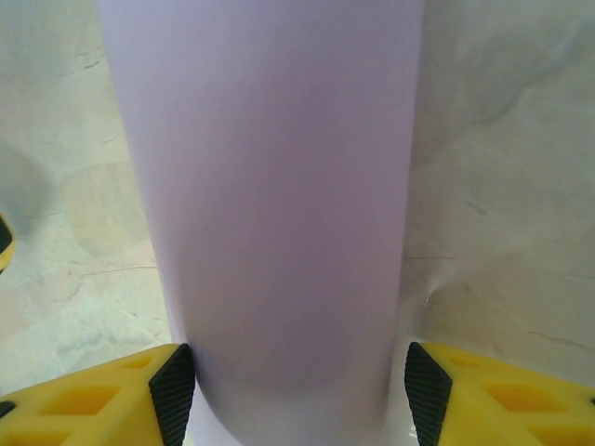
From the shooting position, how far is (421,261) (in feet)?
0.308

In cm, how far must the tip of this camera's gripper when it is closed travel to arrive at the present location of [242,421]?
2.2

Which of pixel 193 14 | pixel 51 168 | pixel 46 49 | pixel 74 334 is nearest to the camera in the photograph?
pixel 193 14

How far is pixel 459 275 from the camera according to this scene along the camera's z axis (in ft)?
0.296

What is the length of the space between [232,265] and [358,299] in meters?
0.029

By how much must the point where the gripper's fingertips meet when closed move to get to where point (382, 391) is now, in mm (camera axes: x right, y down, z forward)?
(23, 11, 6)

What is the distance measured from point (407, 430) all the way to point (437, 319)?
0.042 m

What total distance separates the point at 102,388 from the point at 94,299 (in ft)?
0.430

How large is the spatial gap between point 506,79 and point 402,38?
2.3 centimetres

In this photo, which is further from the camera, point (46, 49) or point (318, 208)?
point (46, 49)

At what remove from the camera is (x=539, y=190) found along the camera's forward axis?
0.076 m

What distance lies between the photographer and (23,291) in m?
0.227

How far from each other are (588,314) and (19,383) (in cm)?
36.5

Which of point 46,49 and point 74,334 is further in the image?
point 74,334

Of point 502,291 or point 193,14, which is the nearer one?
point 193,14

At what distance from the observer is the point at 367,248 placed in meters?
0.080

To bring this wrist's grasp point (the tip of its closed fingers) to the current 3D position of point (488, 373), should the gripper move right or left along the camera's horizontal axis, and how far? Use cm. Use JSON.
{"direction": "right", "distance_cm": 3.7}

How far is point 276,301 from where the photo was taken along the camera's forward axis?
80 millimetres

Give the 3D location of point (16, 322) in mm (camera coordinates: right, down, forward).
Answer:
(-192, 68, 250)

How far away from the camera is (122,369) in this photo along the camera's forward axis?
7.6 cm

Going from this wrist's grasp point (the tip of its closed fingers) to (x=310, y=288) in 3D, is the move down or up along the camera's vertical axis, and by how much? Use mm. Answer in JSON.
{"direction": "up", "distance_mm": 21}

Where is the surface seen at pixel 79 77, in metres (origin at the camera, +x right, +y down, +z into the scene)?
(-0.081, -0.056, 0.138)

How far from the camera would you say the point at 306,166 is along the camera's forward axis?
0.230ft

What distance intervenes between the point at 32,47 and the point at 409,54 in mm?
154

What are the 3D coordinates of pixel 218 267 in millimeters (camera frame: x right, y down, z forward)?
(-17, 9, 81)

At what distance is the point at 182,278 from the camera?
8.8cm

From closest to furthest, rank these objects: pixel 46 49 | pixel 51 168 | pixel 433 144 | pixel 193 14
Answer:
pixel 193 14, pixel 433 144, pixel 46 49, pixel 51 168
